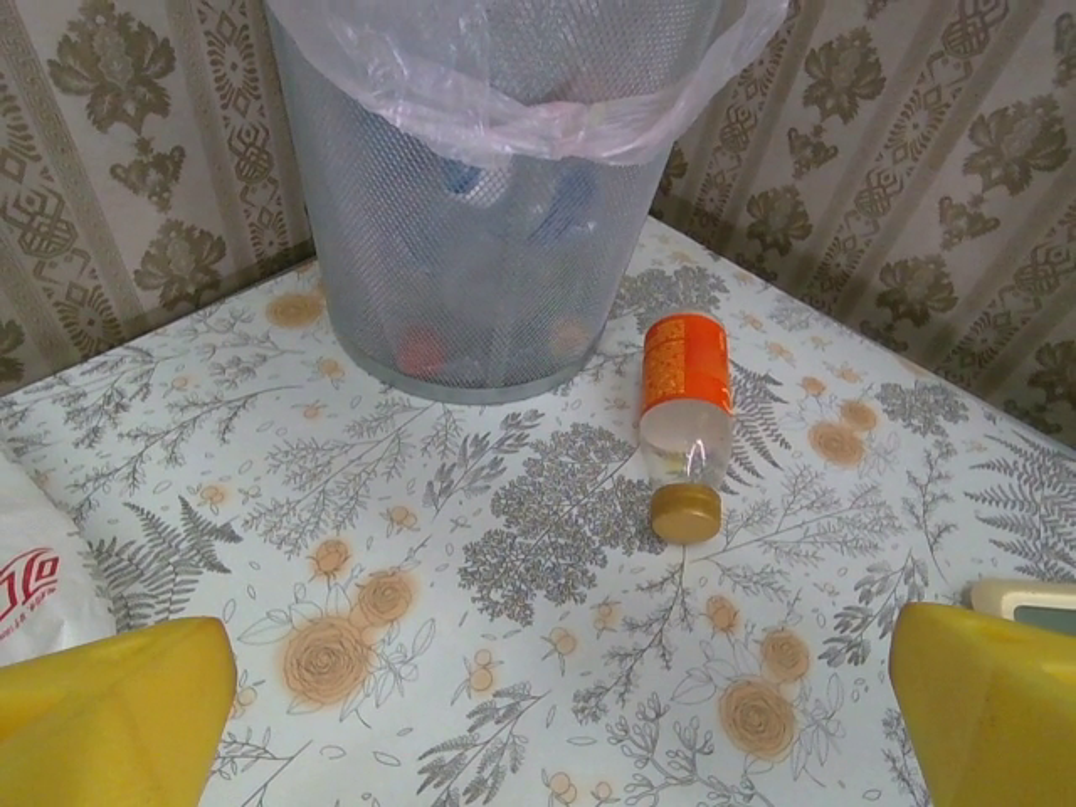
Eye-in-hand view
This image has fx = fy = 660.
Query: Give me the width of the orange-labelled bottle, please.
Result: 0.057 m
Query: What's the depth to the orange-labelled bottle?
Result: 0.402 m
